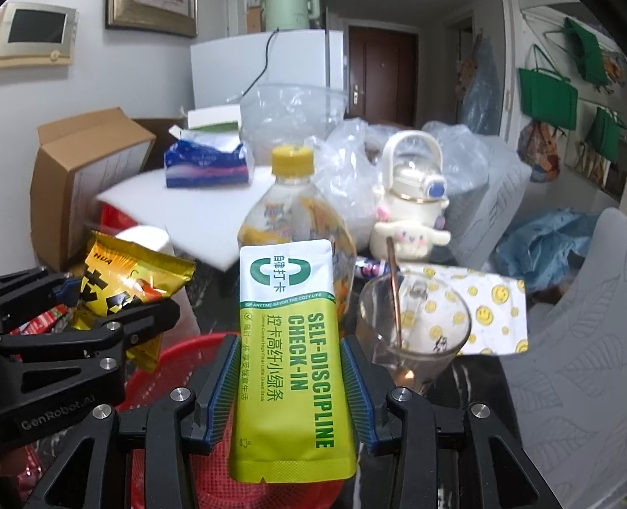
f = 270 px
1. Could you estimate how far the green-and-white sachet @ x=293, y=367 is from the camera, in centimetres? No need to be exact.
11
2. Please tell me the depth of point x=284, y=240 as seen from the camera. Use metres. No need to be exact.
0.18
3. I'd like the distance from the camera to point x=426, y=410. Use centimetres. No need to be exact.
7
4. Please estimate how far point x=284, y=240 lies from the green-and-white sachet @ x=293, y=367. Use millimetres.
93
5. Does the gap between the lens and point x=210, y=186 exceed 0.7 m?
no
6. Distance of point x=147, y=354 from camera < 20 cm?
yes
